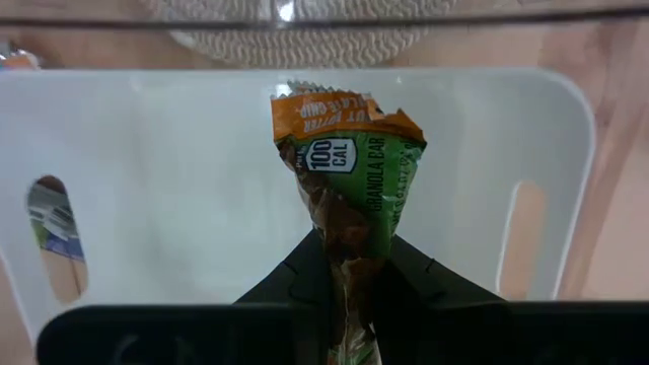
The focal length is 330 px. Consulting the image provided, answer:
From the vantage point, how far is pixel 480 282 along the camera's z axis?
0.669 ft

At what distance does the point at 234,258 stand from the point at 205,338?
16.9 centimetres

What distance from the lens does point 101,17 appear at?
16.4cm

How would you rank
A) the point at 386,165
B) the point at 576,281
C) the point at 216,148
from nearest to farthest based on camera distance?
the point at 386,165 → the point at 216,148 → the point at 576,281

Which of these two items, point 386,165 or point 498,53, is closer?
point 386,165

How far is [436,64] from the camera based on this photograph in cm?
16.4

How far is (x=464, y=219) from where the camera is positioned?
0.190 m

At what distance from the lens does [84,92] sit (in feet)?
0.573

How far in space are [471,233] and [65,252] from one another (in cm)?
25.3

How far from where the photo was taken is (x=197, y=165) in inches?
7.16

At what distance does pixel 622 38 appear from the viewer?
0.519ft

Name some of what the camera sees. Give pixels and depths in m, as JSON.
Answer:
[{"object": "green-and-orange granola bar", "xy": [349, 173], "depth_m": 0.070}]

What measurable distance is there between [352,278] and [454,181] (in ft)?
0.425

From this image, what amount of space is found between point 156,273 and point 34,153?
98mm

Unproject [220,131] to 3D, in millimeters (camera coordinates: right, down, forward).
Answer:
(-54, -26, 176)

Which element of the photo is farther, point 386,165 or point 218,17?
point 218,17

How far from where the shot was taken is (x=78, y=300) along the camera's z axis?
0.221m

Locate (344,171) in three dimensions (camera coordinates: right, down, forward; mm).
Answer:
(5, -2, 70)
